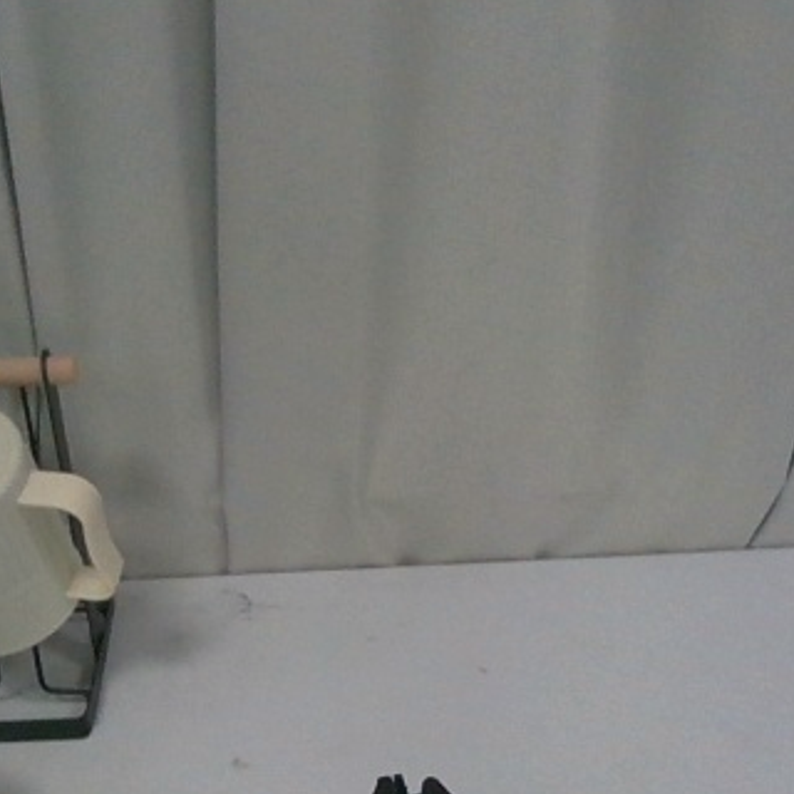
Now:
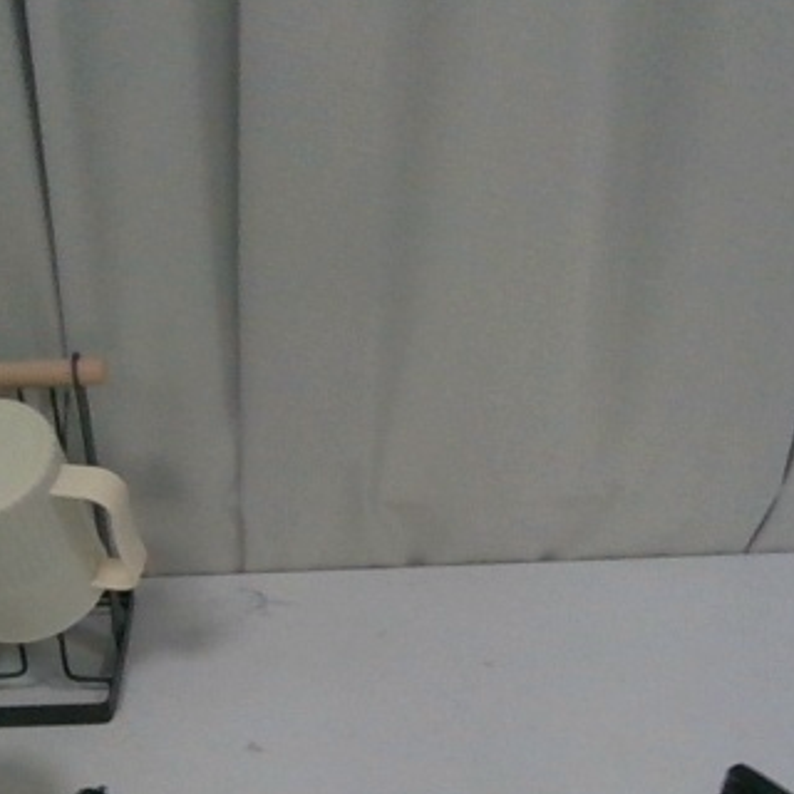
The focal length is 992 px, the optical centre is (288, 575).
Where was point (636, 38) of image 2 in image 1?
[636, 11]
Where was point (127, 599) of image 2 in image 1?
[106, 605]
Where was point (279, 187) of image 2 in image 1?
[259, 172]
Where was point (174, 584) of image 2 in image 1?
[156, 587]
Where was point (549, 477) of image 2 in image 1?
[545, 474]
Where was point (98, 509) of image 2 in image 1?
[69, 518]
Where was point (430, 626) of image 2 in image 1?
[422, 630]
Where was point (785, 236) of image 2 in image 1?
[792, 221]
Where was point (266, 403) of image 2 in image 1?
[249, 399]
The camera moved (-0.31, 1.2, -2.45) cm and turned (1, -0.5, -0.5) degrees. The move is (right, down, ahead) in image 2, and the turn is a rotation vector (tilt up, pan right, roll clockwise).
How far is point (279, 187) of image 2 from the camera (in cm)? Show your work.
In image 1: (259, 172)
Lens distortion: small
Corrected for the turn = (259, 172) rotated by (-1, 0.5, 0.5) degrees = (271, 192)
Parallax in x = 271 - 279 = -8 px, too small to triangulate
Depth by eye: about 49.3 cm
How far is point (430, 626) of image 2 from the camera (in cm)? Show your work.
In image 1: (422, 630)
Lens distortion: small
Corrected for the turn = (422, 630) rotated by (-1, 0.5, 0.5) degrees = (430, 649)
Parallax in y = 649 - 626 = 23 px
Pixels from centre = 649 - 575 = 74 px
Depth = (focal length * move down - pixels from centre * move ahead) / parallax = (992 * 1.2 - 74 * (-2.45)) / 23 = (1190.4 - (-181.3)) / 23 = 1371.7 / 23 = 59.6 cm
